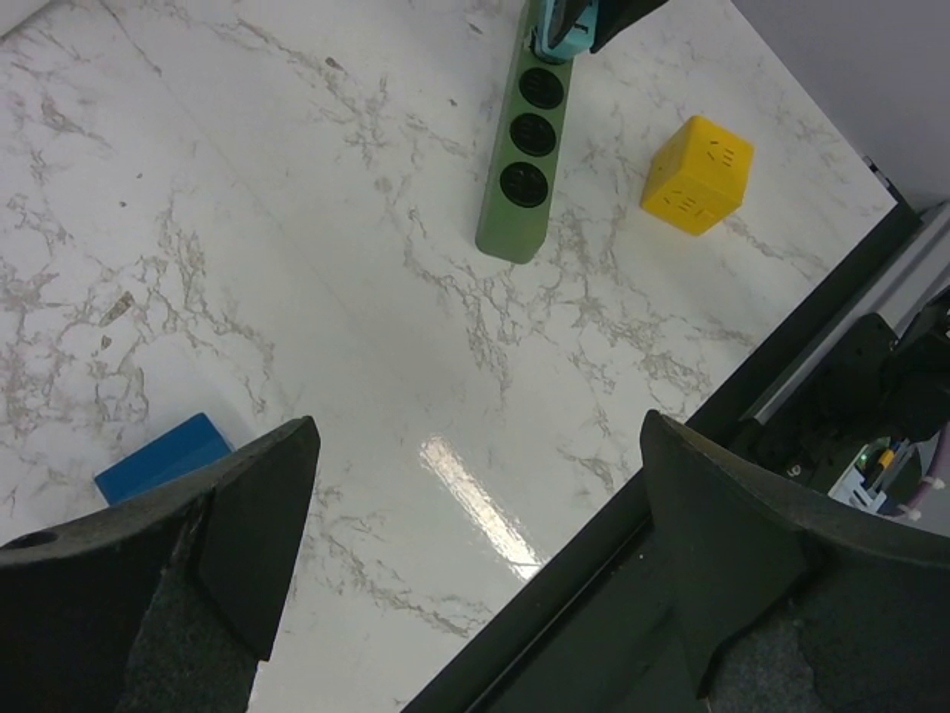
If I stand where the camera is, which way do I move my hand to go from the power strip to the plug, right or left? left
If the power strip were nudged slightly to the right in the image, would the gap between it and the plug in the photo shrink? no
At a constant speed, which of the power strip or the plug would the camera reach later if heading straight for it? the power strip
